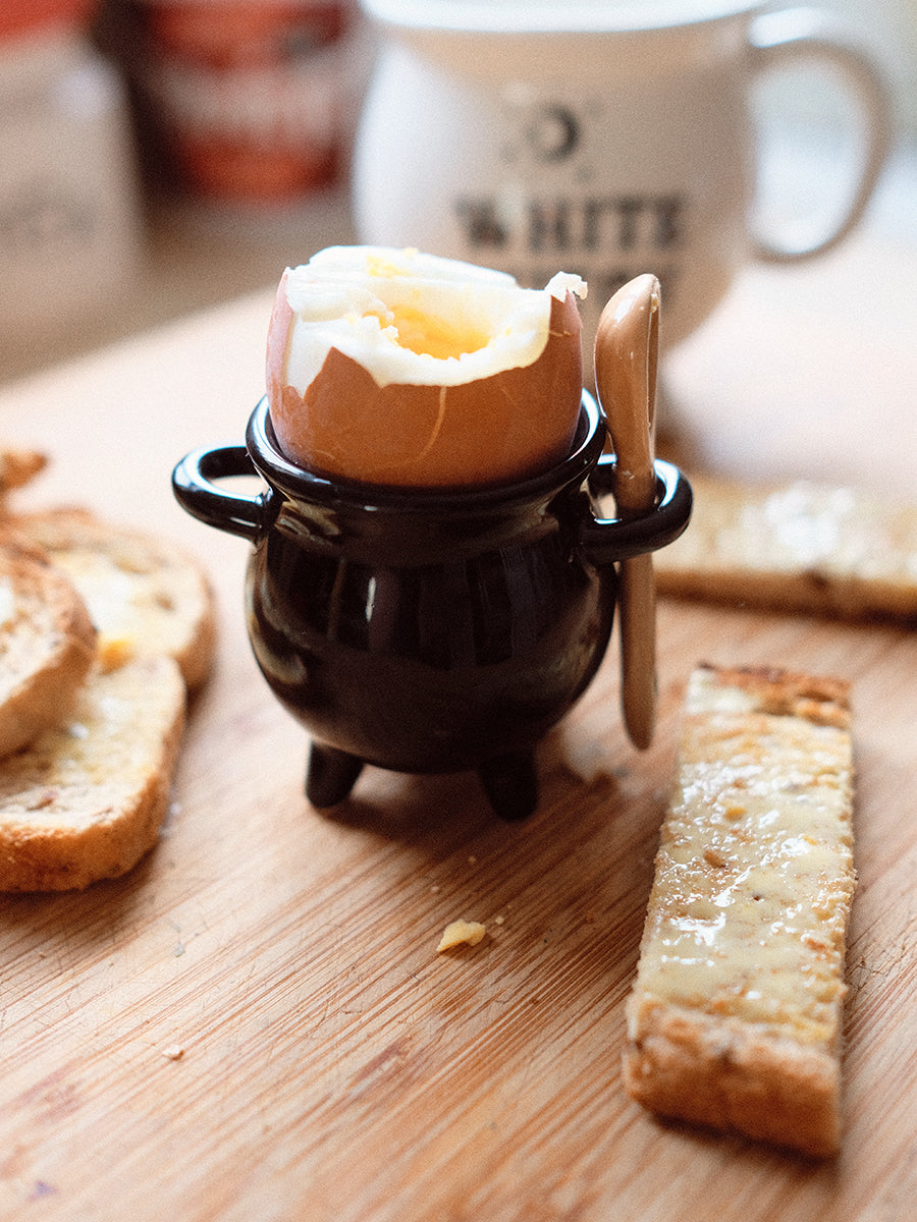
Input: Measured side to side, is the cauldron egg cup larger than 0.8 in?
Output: yes
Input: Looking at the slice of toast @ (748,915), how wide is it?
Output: 1.1 in, roughly.
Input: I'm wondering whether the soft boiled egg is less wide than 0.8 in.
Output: no
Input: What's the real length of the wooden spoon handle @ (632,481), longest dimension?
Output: Maybe 2.7 in.
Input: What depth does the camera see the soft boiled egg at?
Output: Estimated at 9.8 in.
